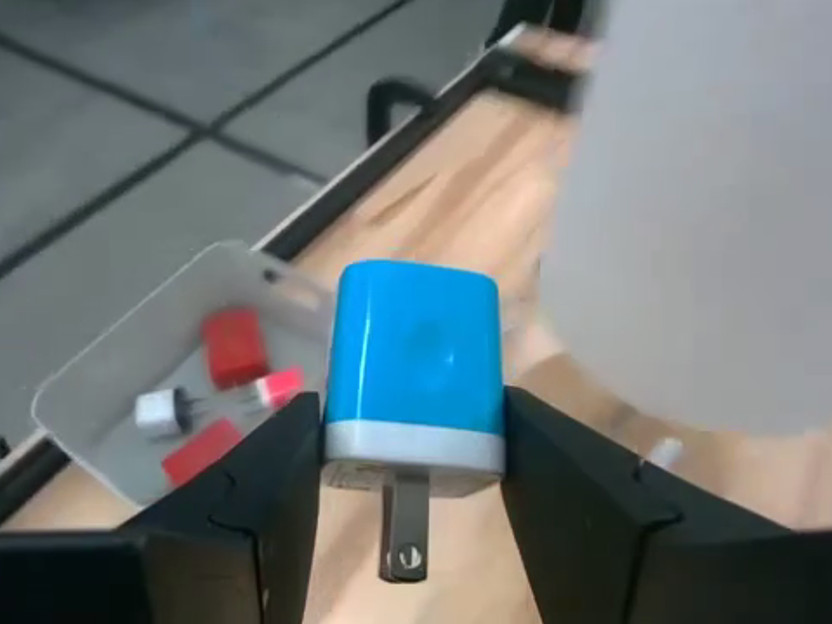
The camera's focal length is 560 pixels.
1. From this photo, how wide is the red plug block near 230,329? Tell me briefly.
About 0.048 meters across.
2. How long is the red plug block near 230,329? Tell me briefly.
Probably 0.067 meters.
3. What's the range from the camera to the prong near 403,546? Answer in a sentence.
I'd say 0.093 meters.
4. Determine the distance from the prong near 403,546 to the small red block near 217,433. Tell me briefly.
Looks like 0.329 meters.
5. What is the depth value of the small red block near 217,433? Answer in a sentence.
That's 0.399 meters.
